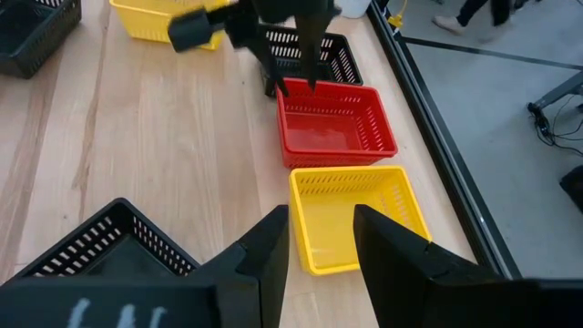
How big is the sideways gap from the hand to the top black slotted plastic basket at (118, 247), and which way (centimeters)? 18.4 left
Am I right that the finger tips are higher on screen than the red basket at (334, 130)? No
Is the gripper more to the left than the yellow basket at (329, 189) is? Yes
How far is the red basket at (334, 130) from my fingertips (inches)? 13.6
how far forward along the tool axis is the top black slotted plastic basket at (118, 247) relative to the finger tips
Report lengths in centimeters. 15.0
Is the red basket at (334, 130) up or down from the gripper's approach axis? down
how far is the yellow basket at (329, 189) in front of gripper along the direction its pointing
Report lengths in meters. 0.244
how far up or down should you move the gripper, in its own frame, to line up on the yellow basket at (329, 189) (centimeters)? 10.4 down
